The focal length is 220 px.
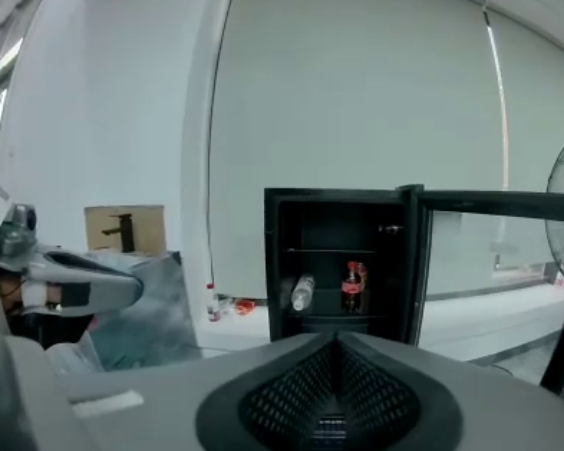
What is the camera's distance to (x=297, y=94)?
41.78 inches

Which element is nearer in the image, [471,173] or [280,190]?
[280,190]

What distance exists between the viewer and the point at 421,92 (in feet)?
3.07

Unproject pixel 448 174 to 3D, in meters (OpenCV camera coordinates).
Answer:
(0.921, -0.299, 0.971)

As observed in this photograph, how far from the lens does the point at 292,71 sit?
1049mm

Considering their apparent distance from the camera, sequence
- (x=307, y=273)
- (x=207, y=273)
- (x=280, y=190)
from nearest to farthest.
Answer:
(x=280, y=190) → (x=307, y=273) → (x=207, y=273)

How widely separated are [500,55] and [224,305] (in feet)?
8.19

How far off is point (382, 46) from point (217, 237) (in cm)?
144.4

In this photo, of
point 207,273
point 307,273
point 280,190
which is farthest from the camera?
point 207,273

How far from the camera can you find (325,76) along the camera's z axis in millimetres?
1022

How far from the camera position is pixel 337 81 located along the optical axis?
1.01m

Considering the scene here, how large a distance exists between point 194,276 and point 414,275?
1.01 m

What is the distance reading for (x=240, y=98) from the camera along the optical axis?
1.12 metres

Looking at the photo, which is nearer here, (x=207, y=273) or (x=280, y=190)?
(x=280, y=190)

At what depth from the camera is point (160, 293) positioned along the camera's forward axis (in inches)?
33.61

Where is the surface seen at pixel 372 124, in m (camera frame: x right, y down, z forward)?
(0.456, -0.544, 1.014)

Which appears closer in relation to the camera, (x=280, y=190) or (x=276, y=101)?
(x=280, y=190)

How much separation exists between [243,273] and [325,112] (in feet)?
3.24

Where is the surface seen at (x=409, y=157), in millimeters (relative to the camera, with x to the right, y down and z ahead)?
(671, -378, 1000)

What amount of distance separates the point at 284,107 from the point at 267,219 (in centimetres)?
80.1

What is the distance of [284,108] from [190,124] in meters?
0.48

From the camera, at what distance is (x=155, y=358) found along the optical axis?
0.76m

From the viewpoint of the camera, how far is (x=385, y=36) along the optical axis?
0.93 metres
